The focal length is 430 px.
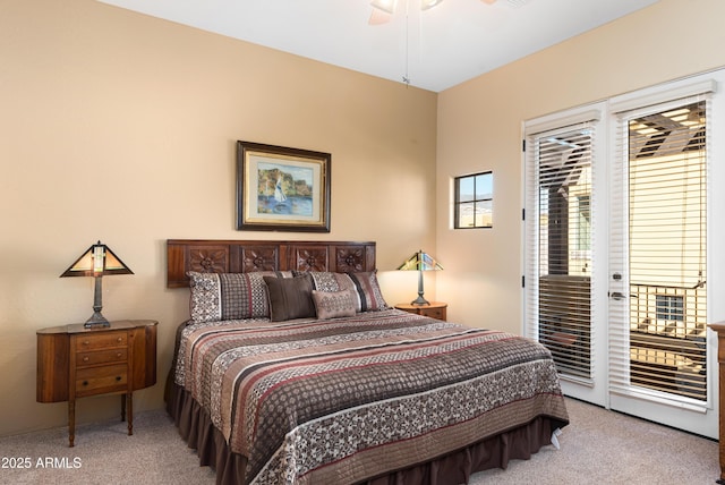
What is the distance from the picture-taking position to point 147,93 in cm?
345

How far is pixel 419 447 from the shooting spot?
211 centimetres

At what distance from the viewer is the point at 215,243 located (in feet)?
12.1

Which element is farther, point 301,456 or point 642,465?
point 642,465

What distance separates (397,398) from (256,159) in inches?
103

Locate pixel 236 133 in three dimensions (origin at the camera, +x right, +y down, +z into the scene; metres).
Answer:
(-1.12, -0.97, 3.82)

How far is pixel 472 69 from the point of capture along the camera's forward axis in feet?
14.6

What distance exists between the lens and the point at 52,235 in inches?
122

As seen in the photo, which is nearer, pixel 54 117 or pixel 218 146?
pixel 54 117

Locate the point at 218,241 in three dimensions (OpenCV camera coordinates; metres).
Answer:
(-1.24, 0.00, 3.70)

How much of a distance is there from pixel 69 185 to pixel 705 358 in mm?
4634

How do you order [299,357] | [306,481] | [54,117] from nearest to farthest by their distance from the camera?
[306,481] < [299,357] < [54,117]

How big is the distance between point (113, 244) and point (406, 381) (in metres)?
2.51

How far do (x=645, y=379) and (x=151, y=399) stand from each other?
3815mm

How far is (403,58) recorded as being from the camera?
13.8 feet

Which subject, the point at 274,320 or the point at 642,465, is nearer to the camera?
the point at 642,465

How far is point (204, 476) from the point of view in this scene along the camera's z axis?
242cm

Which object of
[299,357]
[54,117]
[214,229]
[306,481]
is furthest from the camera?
[214,229]

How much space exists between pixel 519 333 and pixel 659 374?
121 centimetres

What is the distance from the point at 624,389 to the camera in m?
3.34

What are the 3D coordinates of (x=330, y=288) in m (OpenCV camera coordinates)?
(-0.27, 0.39, 3.66)

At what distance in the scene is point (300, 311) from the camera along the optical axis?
3.39 m

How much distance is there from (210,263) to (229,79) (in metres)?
1.61
